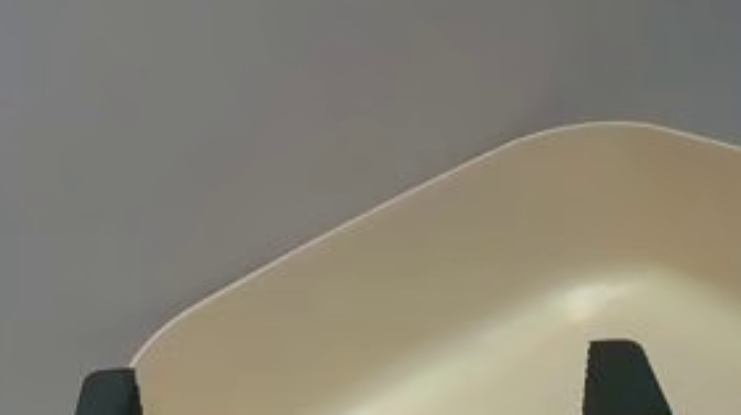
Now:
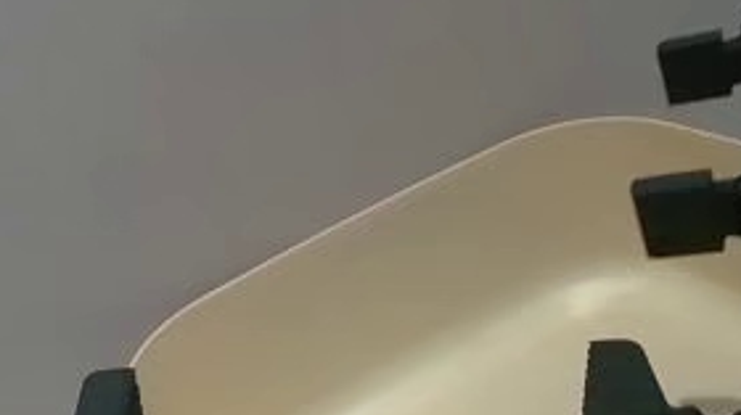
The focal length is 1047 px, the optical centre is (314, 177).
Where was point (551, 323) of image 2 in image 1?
[552, 325]
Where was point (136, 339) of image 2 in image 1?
[138, 340]
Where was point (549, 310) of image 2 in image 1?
[550, 312]
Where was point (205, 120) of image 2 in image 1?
[206, 123]
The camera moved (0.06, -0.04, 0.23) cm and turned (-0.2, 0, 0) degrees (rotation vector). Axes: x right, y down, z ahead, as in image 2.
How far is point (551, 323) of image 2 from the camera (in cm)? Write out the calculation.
In image 1: (552, 325)
Lens distortion: small
With the camera's turn undone = (552, 325) rotated by (0.2, 0, 0) degrees = (552, 321)
Parallax in y = 321 - 323 = -2 px, too small to triangulate
Depth by eye ≈ 45.0 cm
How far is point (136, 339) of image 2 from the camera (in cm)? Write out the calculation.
In image 1: (138, 340)
Lens distortion: small
With the camera's turn undone = (138, 340) rotated by (0.2, 0, 0) degrees = (138, 336)
Parallax in y = 336 - 339 = -3 px, too small to triangulate
Depth by eye ≈ 39.4 cm
